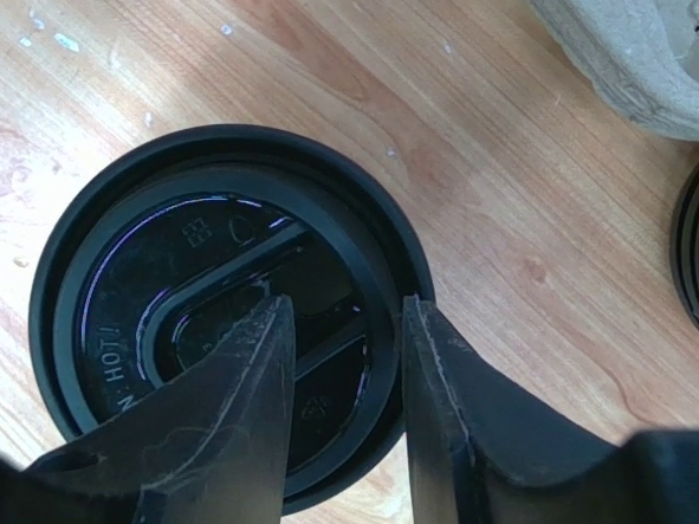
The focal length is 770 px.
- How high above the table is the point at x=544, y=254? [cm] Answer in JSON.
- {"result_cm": 0.0}
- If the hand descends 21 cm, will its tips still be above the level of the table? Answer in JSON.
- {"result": false}
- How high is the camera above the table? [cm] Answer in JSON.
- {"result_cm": 26.2}
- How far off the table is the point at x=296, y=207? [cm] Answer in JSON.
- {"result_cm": 11.1}
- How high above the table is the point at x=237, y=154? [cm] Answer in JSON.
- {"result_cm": 10.2}
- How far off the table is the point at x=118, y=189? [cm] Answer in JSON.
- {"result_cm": 10.3}
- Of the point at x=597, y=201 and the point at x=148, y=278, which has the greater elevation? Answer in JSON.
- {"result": "point at x=148, y=278"}
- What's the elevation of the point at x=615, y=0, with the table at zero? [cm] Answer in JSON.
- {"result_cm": 6.6}
